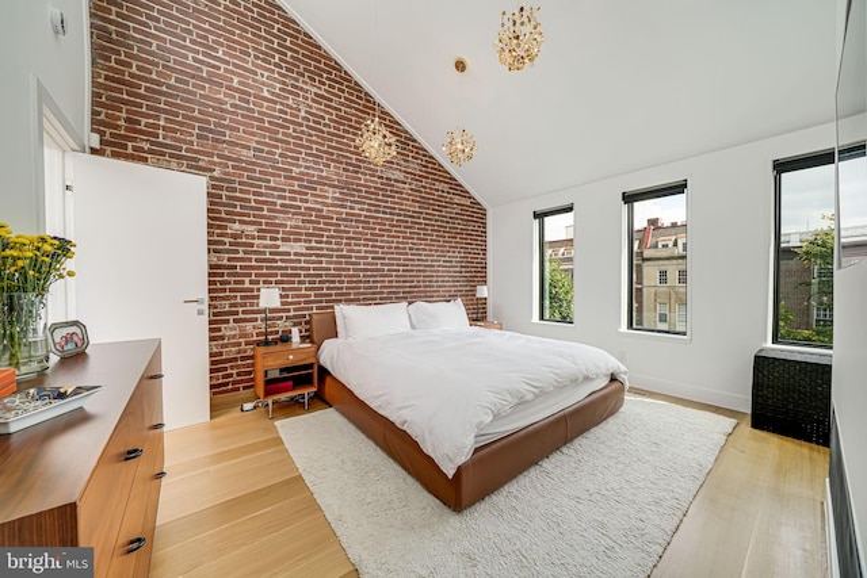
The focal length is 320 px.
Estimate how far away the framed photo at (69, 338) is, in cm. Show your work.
Edge pixels: (49, 338), (89, 338)
Physical size ≈ 16.4 cm
Apparent size = 89 − 49 = 40 px
Distance from the camera = focal length × physical size / apparent size = 320 × 16.4 / 40 = 131.2 cm
